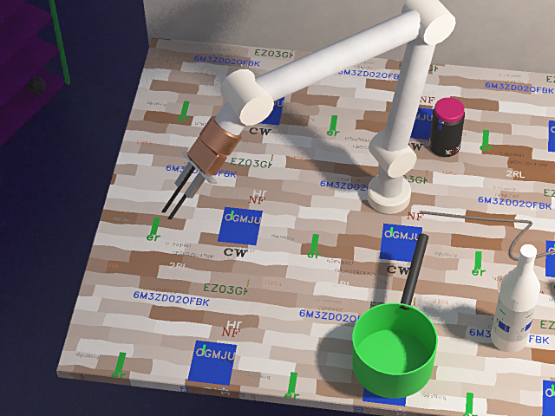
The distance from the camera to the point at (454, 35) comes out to 3.15 metres.
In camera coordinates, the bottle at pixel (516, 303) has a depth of 2.57 metres.
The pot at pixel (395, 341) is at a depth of 2.73 metres.
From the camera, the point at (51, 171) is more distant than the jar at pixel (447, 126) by 1.10 metres.
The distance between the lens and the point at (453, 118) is 2.94 metres.
